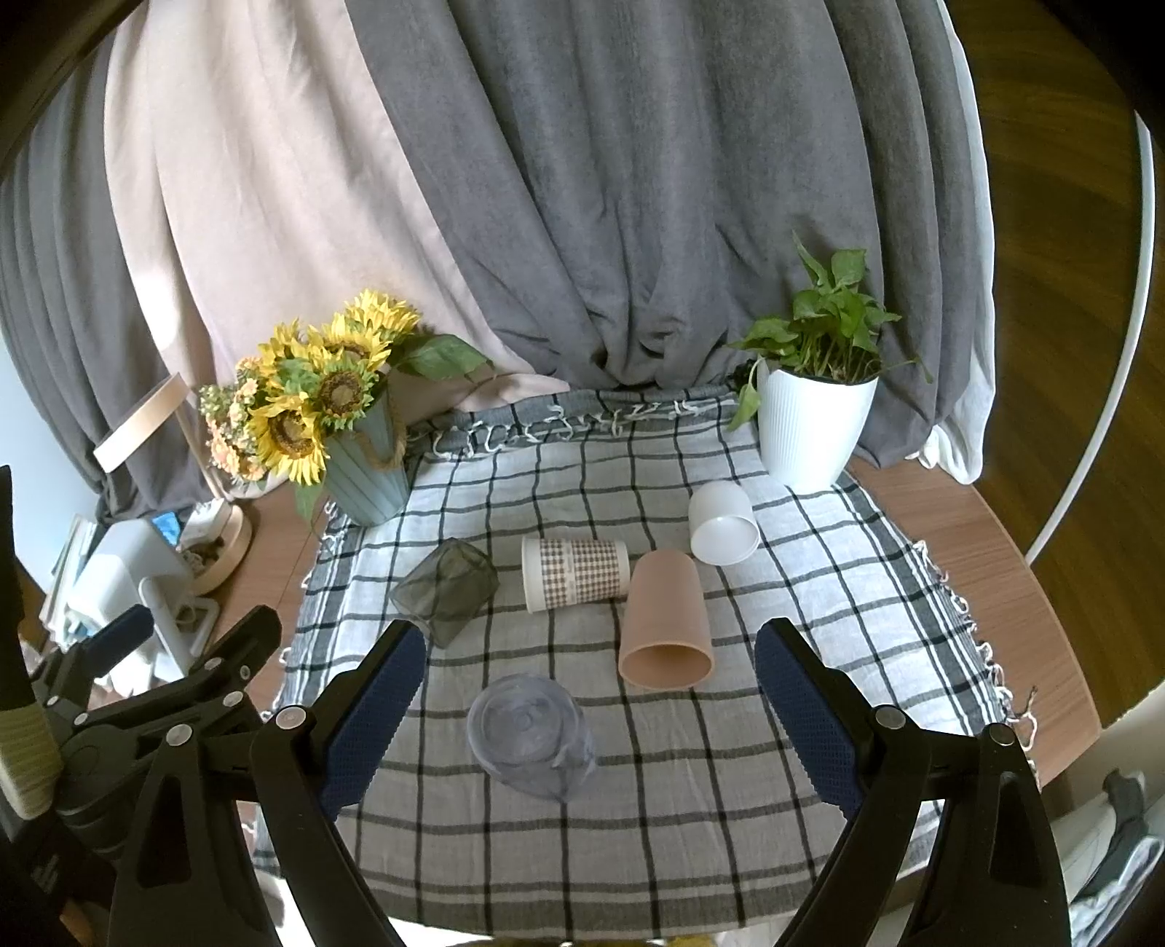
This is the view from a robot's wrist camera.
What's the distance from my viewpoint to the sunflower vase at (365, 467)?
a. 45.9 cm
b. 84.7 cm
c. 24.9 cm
a
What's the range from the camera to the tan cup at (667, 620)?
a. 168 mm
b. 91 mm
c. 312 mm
c
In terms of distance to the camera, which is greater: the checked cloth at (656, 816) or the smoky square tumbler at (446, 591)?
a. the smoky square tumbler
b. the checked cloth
a
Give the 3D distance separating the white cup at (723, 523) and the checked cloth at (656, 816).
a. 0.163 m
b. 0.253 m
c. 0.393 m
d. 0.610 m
b
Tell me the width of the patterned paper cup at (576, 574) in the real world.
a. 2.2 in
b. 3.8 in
a
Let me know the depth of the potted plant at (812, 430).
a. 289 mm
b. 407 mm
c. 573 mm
b
